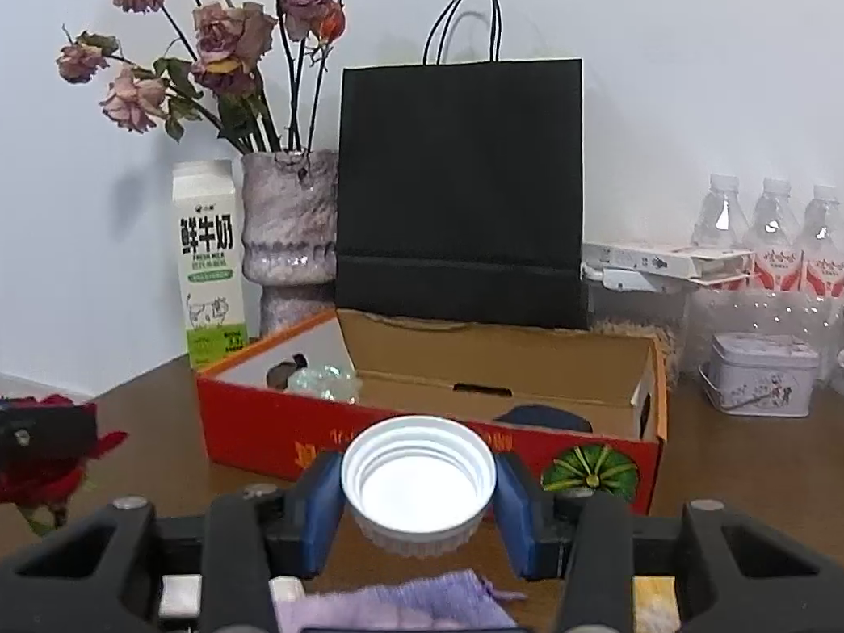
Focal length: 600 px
Pushing the box near (288,427) from its right side in the image, would it travel toward the middle or the edge of the photo?
Answer:
The edge.
Would a gripper starting at the right edge of the image have more or less risk of hitting the box near (288,427) than one at the left edge?
Answer:
Less.
